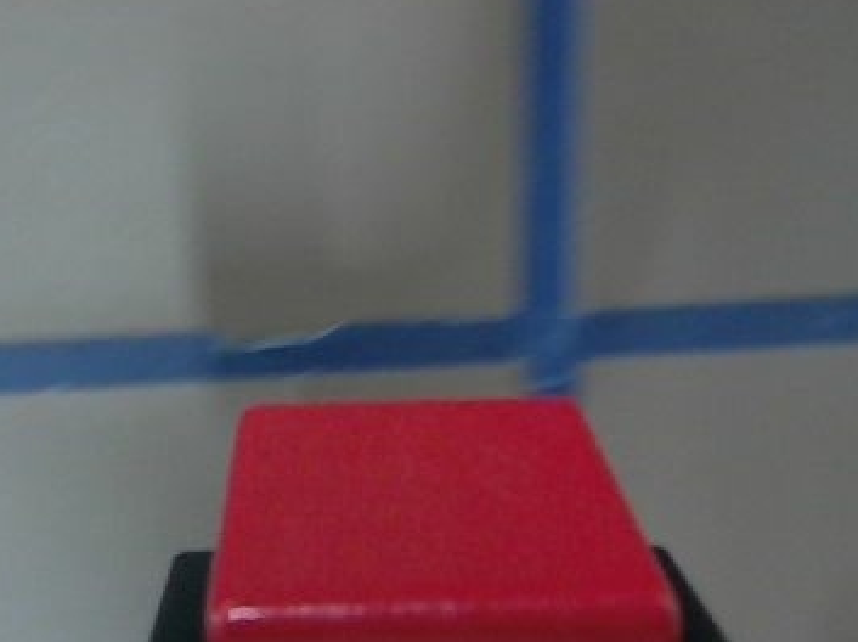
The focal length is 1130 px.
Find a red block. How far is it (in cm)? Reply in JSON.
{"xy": [446, 601], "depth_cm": 11.9}
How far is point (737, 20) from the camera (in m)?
0.21
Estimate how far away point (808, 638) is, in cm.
23.5
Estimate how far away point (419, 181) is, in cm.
21.3
